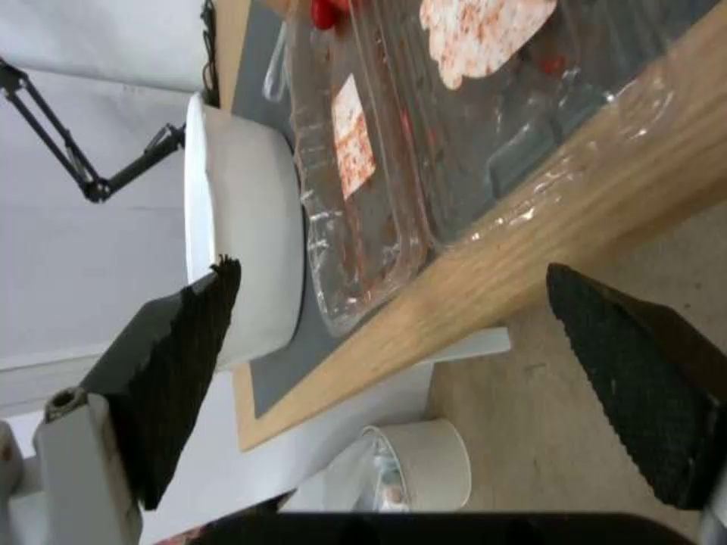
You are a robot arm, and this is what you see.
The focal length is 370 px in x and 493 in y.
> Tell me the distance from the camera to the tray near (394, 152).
roughly 20.8 cm
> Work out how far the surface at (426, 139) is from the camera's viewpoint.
roughly 19.1 cm
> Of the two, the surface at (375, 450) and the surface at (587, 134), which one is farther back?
the surface at (375, 450)
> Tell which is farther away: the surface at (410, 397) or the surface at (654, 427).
the surface at (410, 397)
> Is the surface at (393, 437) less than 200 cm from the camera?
yes
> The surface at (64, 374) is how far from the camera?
roughly 88.4 cm
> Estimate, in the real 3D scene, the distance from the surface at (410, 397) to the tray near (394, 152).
roughly 113.1 cm
